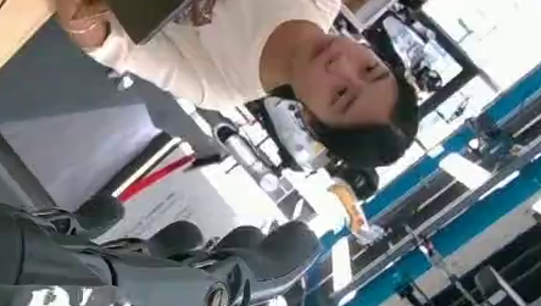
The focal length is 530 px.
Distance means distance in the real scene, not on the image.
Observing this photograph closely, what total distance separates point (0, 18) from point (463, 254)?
160.16 inches

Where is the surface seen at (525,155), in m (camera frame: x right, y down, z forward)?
(1.838, 0.002, 4.203)

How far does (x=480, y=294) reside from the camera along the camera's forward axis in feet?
7.667

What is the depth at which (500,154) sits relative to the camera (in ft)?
14.104

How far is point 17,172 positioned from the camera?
2.054 metres

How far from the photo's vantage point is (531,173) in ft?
13.868

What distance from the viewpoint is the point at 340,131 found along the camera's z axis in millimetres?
920

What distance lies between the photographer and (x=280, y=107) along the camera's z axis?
2247mm

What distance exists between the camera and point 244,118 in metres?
2.290

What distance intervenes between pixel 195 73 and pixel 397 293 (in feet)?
12.733

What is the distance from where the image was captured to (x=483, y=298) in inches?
91.04

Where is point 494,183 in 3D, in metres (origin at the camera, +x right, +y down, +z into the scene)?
(1.641, 0.213, 4.280)

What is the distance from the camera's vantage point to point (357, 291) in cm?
487.7

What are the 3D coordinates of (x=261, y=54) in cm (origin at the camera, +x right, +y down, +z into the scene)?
(-2.0, -18.6, 98.9)
